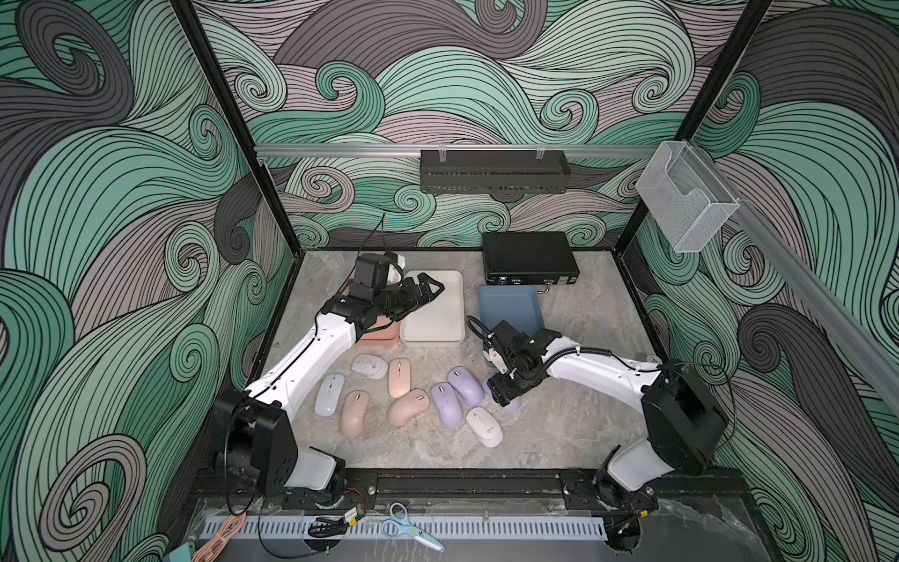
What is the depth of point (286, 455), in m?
0.438
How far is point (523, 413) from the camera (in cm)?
86.2
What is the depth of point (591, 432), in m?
0.834
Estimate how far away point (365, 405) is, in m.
0.861
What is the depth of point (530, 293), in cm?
108.1
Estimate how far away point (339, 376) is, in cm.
90.9
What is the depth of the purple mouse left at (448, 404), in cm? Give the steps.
Opposite edges: (440, 382), (455, 427)
Actual size ≈ 11.4 cm
Size in pixels = √((455 − 440)² + (427 − 382)²) = 47 px
Focal length ≈ 340 px
Depth = focal length × actual size / size in pixels = 340 × 11.4 / 47 = 82.5 cm
